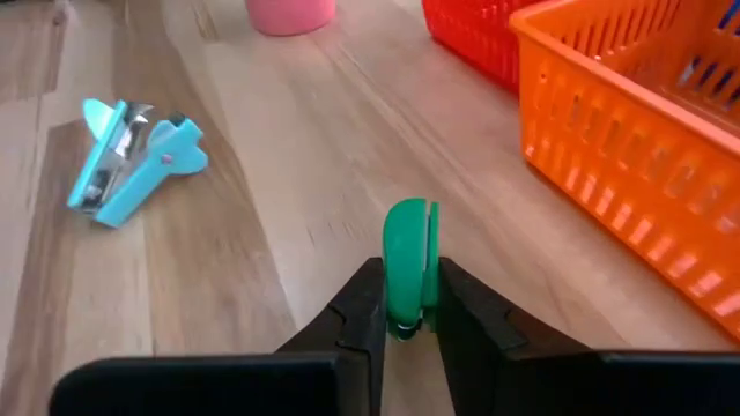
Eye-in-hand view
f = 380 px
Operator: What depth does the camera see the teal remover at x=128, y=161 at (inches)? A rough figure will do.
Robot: 6 inches
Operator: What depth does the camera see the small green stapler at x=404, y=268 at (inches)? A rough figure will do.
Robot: 4 inches
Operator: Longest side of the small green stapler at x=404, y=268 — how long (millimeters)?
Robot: 39 millimeters
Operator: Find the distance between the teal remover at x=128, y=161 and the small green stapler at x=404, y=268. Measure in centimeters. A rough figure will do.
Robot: 13 centimeters
